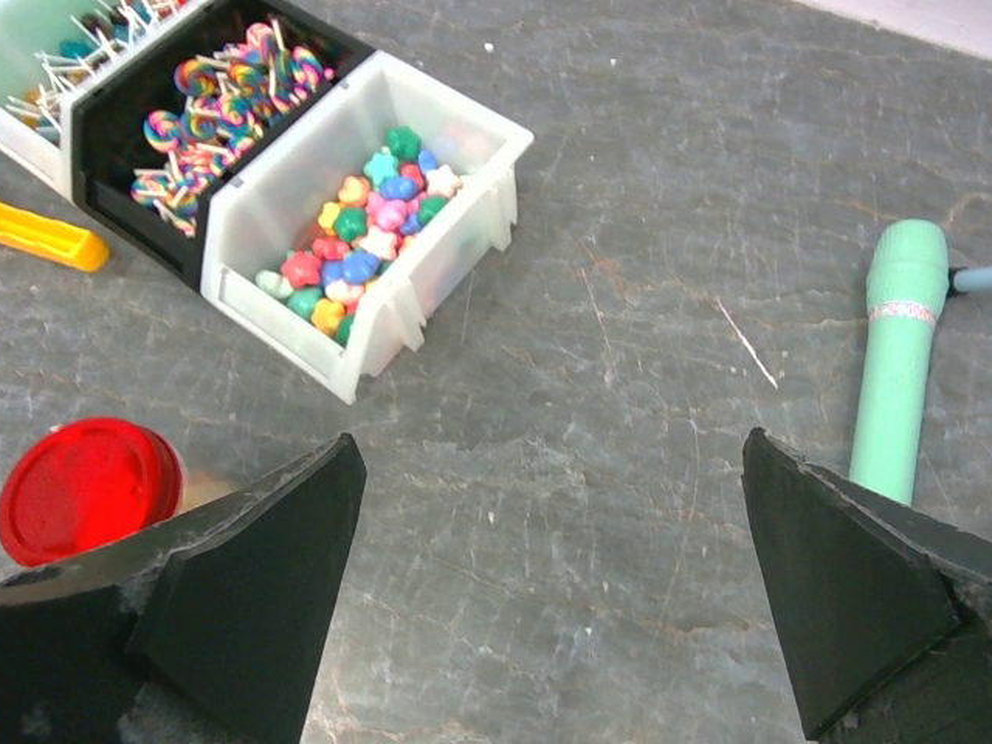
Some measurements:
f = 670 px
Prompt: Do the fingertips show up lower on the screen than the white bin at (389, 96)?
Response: Yes.

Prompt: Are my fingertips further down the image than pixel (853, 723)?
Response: No.

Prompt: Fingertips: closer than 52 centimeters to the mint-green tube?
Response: yes

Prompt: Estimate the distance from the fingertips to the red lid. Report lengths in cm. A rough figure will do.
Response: 21 centimeters in a straight line.

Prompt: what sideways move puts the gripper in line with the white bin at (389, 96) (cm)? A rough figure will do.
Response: I'd say 11 centimeters left.

